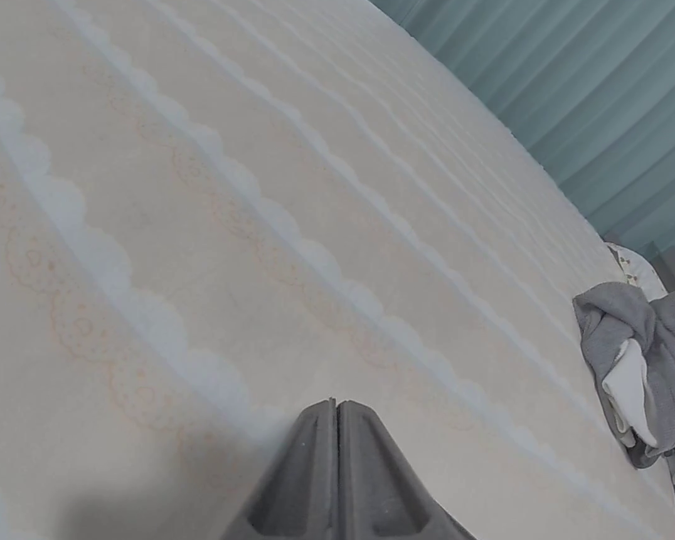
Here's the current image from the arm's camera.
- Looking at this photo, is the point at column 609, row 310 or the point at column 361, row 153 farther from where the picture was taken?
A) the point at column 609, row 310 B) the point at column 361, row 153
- A)
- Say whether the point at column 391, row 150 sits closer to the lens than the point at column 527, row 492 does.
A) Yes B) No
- B)
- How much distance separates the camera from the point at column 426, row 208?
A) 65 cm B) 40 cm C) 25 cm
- C)
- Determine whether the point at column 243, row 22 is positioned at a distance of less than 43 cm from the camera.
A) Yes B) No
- A)
